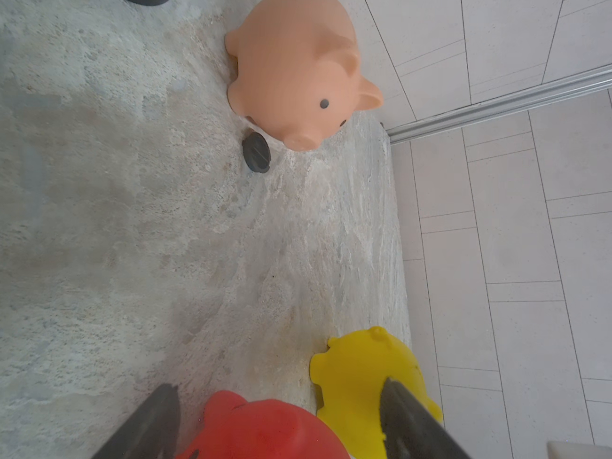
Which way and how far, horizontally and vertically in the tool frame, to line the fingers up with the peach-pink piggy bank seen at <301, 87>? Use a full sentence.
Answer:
To center the peach-pink piggy bank seen at <301, 87> on the tool axis, the gripper moves 1.3 cm right and 6.2 cm up.
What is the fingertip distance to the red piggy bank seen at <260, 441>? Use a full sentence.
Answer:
The distance from the fingertips to the red piggy bank seen at <260, 441> is 6.7 cm.
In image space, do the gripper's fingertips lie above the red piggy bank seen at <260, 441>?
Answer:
Yes.
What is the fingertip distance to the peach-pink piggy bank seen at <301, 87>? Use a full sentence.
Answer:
The distance from the fingertips to the peach-pink piggy bank seen at <301, 87> is 18.9 cm.
